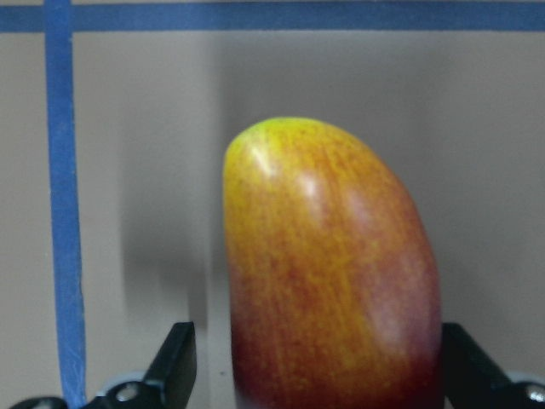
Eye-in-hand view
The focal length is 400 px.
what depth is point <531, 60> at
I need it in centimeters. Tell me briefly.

Looking through the camera, point <531, 60> is about 13.9cm away.

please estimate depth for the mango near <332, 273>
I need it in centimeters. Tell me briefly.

The mango near <332, 273> lies at roughly 10.1cm from the camera.

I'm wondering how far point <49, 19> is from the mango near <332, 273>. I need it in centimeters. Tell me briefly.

distance from the mango near <332, 273> to point <49, 19> is roughly 13.6cm

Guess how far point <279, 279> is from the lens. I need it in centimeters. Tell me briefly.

The range from the camera to point <279, 279> is 10.3cm.

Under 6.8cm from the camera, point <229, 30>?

No

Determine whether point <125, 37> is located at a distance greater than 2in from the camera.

Yes

